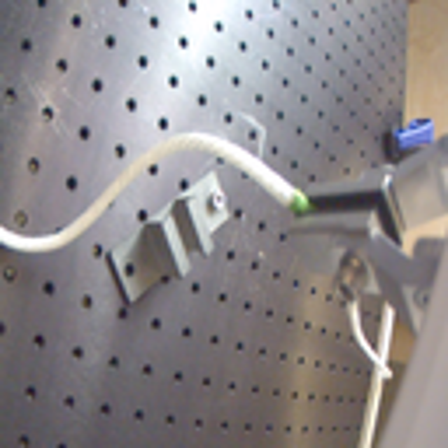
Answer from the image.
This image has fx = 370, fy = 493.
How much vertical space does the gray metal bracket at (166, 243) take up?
~3.0 cm
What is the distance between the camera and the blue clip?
~39.8 cm
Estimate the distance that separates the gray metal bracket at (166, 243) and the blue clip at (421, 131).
~34.0 cm
